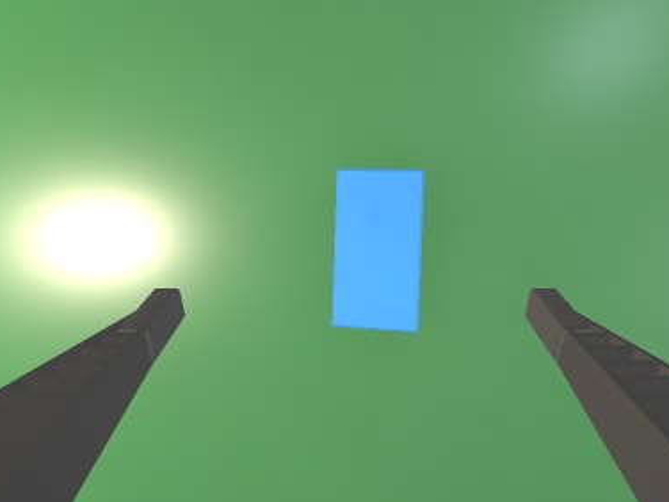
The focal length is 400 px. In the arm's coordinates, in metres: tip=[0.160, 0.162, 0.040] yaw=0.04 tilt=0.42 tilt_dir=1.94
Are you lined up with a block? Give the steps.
Block: pixel (378, 248)
Where the gripper would land: (380, 269)
Offset right in the image ≈ -0.002 m
Offset up in the image ≈ 0.011 m
Image right, in the arm's axes = (cos(yaw), sin(yaw)) = (cos(0.04), sin(0.04)) = (0.999, 0.040)
Image up, in the arm's axes = (-sin(yaw), cos(yaw)) = (-0.040, 0.999)
Move = offset right · image right + offset up · image up = -0.002 · (0.999, 0.040) + 0.011 · (-0.040, 0.999) = (-0.002, 0.011) m
Goal = tip + move = (0.160, 0.162) + (-0.002, 0.011) = (0.158, 0.173) m
Distance to move = √((-0.002)² + 0.011²) = 0.011 m
Lined up (within 0.02 m)? 0.011 < 0.02, so yes
